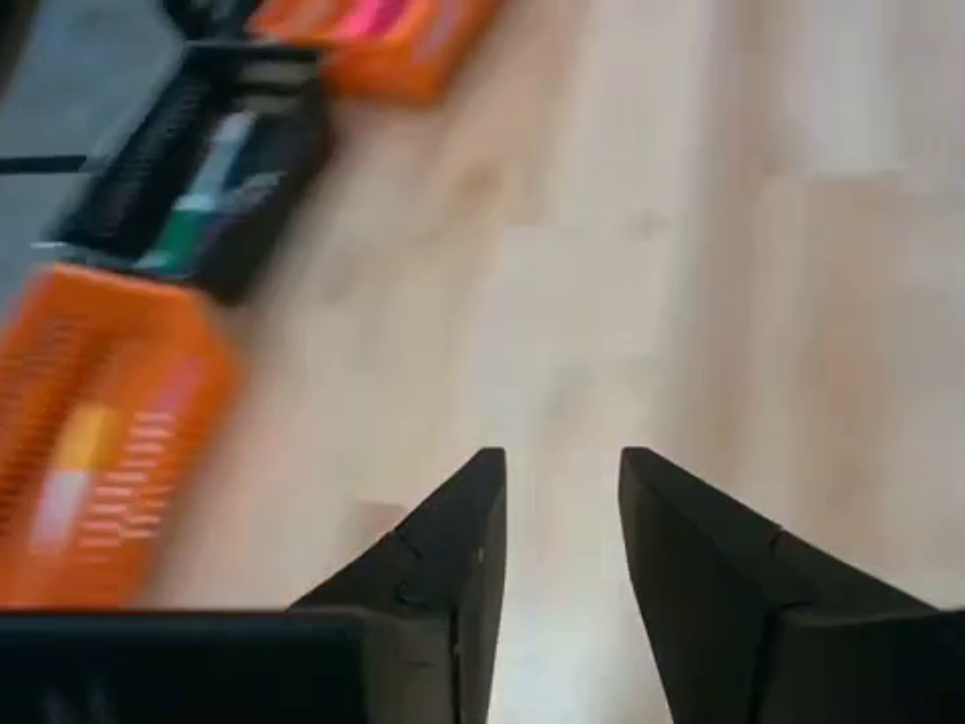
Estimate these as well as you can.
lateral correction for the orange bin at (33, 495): left
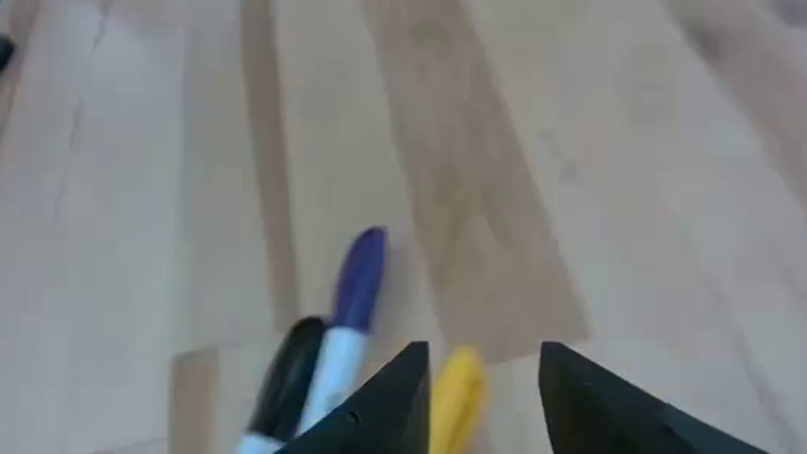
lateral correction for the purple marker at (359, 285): left
